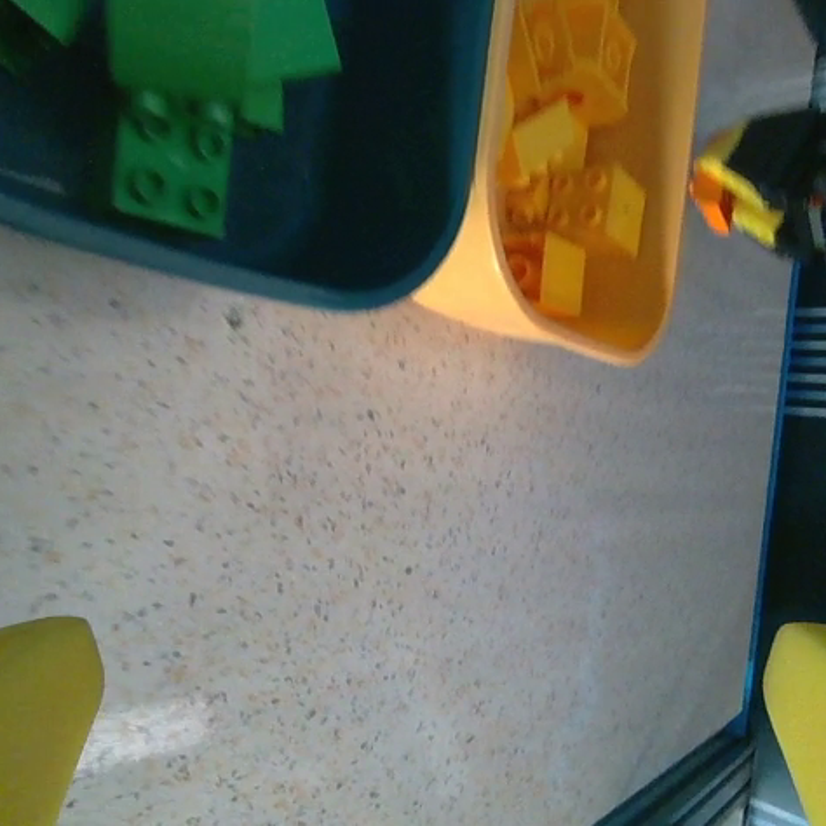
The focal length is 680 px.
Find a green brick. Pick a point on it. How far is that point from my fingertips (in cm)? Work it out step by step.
Where the fingertips would meet: at (430, 656), depth ≈ 9.3 cm
Green brick: at (171, 164), depth ≈ 18.3 cm
Forward = object depth − fingertip depth = 18.3 − 9.3 = 9.0 cm
Right of the fingertips ≈ -6.9 cm
Down from the fingertips ≈ -10.0 cm
Distance = √(forward² + right² + down²) = √(9.0² + (-6.9)² + (-10.0)²) = 15.1 cm
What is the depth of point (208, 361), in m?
0.220
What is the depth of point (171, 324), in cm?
21.0
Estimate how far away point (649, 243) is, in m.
0.332
